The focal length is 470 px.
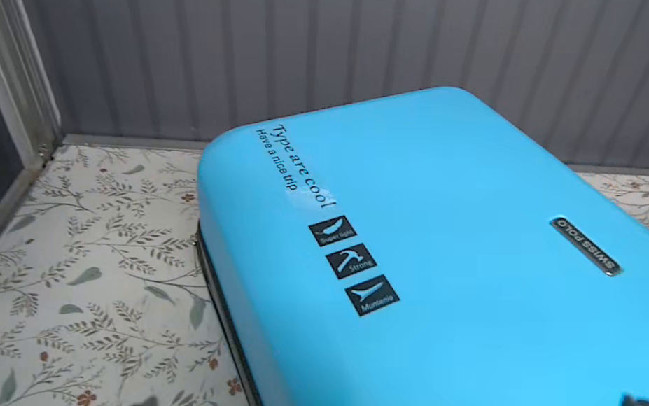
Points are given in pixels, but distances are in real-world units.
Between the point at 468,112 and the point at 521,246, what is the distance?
168 mm

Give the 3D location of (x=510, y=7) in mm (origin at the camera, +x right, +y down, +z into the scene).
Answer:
(255, -250, 597)

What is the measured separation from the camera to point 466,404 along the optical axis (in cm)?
23.6

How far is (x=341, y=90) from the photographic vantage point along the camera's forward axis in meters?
0.696

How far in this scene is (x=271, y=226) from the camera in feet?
1.072

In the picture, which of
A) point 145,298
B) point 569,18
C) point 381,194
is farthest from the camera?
point 569,18

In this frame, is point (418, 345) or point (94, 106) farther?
point (94, 106)

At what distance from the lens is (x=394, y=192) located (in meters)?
0.352

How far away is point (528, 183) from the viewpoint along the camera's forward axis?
36.4 cm

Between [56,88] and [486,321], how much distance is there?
68.0 cm

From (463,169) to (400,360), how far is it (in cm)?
17.5

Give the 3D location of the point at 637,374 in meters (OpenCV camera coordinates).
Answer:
(0.173, 0.088, 0.246)

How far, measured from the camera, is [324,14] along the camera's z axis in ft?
2.028

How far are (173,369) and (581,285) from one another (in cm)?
38.0

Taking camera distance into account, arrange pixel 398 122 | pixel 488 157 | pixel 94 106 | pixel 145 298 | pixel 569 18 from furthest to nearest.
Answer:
pixel 94 106
pixel 569 18
pixel 145 298
pixel 398 122
pixel 488 157

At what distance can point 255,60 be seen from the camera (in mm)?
669

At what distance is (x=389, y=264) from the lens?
0.301 meters

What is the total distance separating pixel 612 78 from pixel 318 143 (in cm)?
53.7

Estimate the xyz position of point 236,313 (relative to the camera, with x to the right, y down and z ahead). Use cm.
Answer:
(-5.6, 6.9, 33.7)

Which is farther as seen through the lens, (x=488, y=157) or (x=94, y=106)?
(x=94, y=106)

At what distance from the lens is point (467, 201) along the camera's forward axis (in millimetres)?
345

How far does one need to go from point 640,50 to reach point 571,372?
23.08 inches

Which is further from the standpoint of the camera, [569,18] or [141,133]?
[141,133]
